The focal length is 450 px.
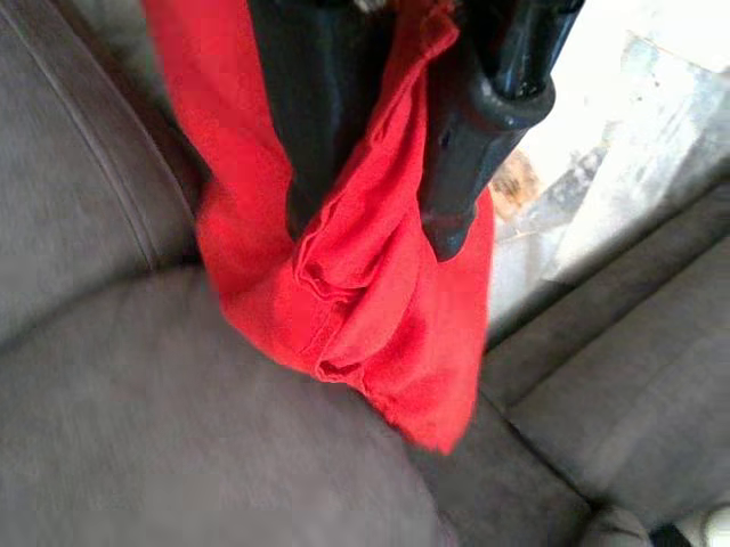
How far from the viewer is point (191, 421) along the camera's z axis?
0.565ft

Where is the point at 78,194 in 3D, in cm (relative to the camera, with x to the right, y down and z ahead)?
(-13.7, -3.6, 21.1)

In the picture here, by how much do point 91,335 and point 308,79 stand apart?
0.178m

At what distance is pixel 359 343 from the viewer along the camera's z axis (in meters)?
0.075

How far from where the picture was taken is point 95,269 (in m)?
0.221

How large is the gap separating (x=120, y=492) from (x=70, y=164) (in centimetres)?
14.7

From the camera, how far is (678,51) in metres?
0.936

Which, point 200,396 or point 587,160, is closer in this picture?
point 200,396

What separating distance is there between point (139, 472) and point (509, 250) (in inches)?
36.08

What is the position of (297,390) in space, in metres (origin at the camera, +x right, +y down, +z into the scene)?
(-0.030, 0.051, 0.191)

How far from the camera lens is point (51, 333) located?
7.60 inches

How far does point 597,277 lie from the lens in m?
1.009

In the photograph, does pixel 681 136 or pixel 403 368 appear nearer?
pixel 403 368

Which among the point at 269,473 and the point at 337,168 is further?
the point at 269,473

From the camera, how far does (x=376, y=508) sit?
0.671ft

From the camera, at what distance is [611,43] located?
0.852m

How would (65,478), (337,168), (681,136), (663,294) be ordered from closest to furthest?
(337,168), (65,478), (663,294), (681,136)

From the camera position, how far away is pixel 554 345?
92.3 cm

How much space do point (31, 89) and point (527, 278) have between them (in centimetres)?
101.3

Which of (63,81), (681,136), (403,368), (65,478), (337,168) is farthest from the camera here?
(681,136)

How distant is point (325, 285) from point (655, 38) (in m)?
1.109

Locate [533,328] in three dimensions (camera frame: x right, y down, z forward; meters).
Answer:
(0.356, 0.126, 0.972)

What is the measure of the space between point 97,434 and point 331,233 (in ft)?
0.512
